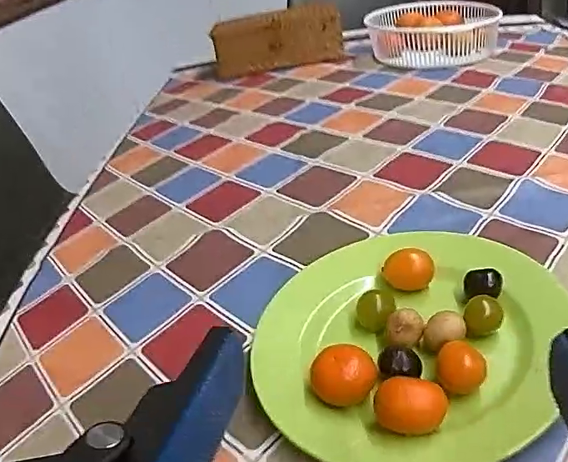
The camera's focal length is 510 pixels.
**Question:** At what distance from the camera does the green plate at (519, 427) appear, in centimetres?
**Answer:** 24.6 cm

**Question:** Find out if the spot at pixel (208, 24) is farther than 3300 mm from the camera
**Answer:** no

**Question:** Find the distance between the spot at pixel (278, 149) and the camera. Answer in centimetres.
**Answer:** 64.8 cm

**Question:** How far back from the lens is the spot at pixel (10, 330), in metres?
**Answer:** 0.447 m

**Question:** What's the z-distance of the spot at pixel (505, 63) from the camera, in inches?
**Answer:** 31.2 in

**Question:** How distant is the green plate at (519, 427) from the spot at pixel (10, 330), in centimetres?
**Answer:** 44.6 cm

